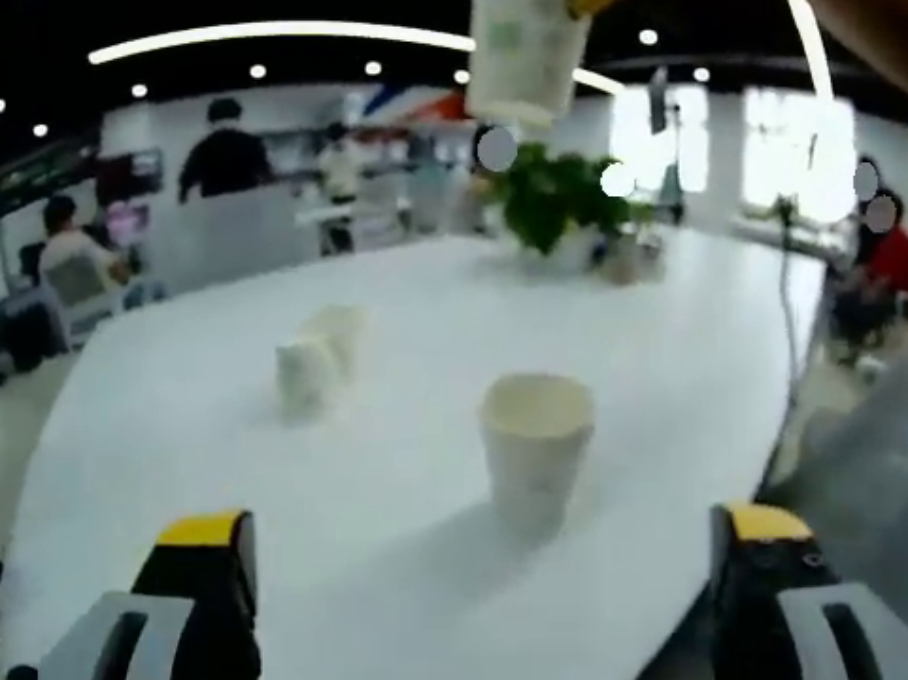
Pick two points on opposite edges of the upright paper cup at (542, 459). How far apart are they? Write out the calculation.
Actual size ≈ 5.7 cm
Edges: (487, 459), (582, 459)
Apparent size = 582 - 487 = 95 px
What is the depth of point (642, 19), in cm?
307.9
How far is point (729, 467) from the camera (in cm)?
29.6
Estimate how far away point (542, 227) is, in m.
0.828
